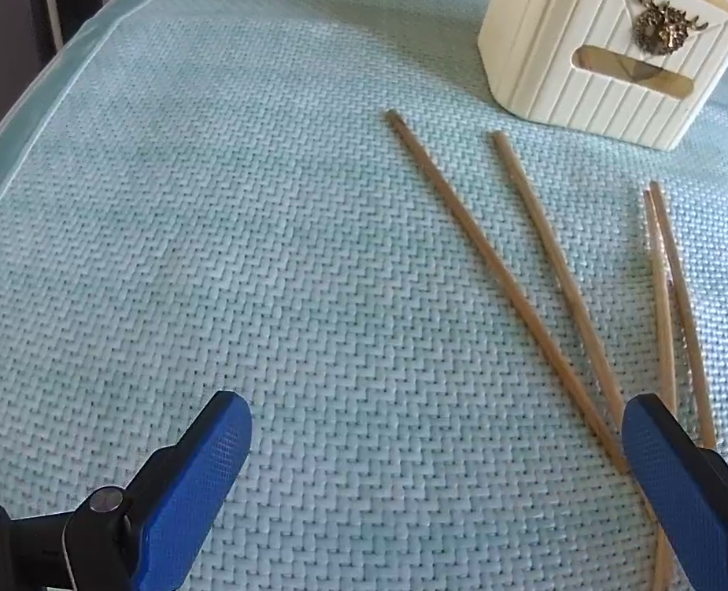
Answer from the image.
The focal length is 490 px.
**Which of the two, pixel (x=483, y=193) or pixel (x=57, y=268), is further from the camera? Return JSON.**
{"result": "pixel (x=483, y=193)"}

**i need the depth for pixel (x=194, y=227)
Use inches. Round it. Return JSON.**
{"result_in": 9}

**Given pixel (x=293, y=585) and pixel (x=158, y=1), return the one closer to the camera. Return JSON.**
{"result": "pixel (x=293, y=585)"}

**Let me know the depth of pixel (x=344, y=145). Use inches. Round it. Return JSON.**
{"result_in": 10}

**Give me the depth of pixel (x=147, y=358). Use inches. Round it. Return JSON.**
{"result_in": 7}

